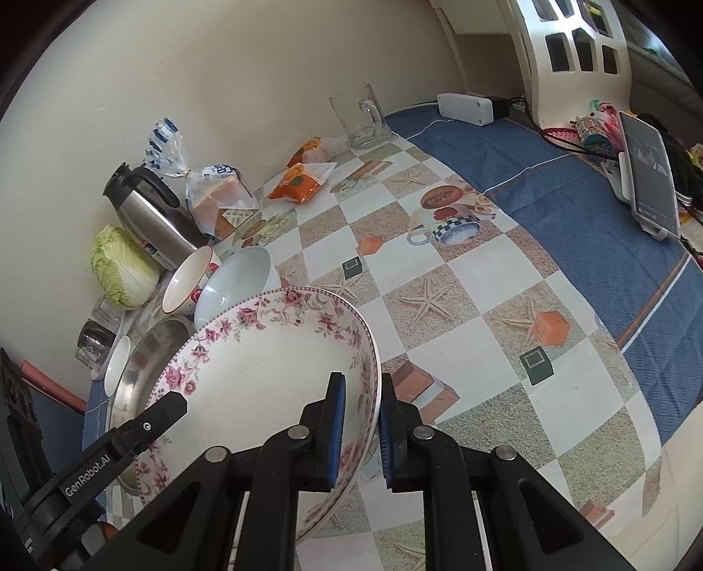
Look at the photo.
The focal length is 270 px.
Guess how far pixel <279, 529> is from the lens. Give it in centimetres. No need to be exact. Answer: 4
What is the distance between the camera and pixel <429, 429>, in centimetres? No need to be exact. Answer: 8
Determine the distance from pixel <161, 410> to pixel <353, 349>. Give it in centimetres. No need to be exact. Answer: 13
